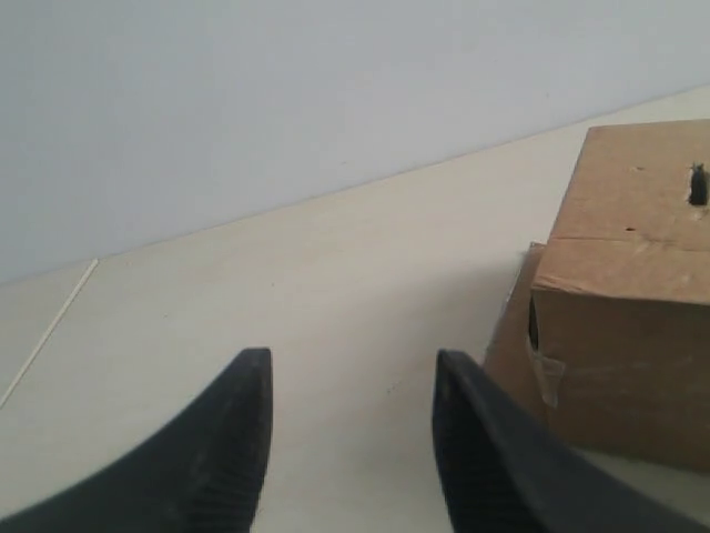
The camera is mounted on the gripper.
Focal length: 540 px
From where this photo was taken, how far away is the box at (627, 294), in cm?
23.2

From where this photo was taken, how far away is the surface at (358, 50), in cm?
60.4

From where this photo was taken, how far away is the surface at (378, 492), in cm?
31.3

